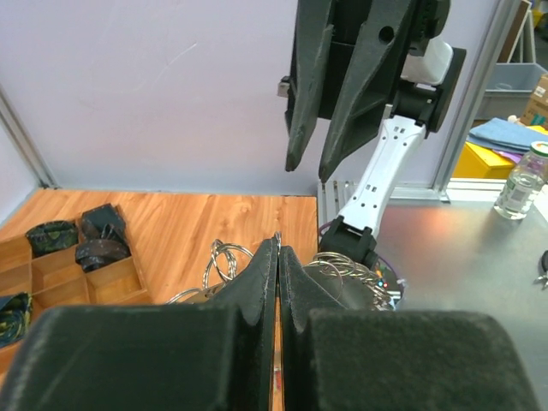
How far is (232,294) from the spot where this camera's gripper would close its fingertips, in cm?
6.3

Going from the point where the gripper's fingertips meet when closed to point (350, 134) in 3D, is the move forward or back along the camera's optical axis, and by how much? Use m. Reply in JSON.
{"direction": "forward", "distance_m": 0.044}

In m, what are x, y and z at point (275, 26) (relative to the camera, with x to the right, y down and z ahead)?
(-0.008, -0.343, 0.625)

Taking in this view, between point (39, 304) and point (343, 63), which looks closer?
point (343, 63)

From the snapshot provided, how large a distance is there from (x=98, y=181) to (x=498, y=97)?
1954mm

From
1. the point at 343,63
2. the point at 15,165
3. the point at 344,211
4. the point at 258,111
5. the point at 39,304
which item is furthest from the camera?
the point at 15,165

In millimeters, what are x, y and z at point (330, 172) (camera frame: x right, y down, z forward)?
(27, -19, 175)

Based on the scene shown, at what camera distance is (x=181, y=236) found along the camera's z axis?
71.6 centimetres

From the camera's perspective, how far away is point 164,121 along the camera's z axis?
0.766 metres

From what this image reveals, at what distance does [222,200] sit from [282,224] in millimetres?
168

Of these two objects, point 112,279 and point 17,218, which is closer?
point 112,279

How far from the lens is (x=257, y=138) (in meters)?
0.781

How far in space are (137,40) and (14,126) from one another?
1.285ft

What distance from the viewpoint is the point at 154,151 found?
819mm

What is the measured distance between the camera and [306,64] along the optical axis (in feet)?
0.578

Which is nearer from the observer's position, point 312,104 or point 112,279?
point 312,104

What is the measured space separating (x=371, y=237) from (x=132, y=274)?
44.1cm

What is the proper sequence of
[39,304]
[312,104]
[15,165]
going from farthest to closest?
[15,165], [39,304], [312,104]

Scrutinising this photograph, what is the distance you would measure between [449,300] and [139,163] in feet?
2.485

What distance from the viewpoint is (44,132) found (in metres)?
0.803

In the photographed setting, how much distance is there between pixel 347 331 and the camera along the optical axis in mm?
33

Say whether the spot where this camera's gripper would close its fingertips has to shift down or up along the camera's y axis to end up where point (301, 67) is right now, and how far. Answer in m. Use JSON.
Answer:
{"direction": "up", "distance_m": 0.093}

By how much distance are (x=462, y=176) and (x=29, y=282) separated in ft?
4.190

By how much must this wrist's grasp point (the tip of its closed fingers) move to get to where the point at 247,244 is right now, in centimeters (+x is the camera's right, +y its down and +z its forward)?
(-6.5, 5.6, 54.7)

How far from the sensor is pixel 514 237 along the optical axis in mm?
697

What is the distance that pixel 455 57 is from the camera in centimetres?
47.7

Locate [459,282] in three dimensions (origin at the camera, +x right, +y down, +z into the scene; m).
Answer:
(0.334, 0.138, 0.615)
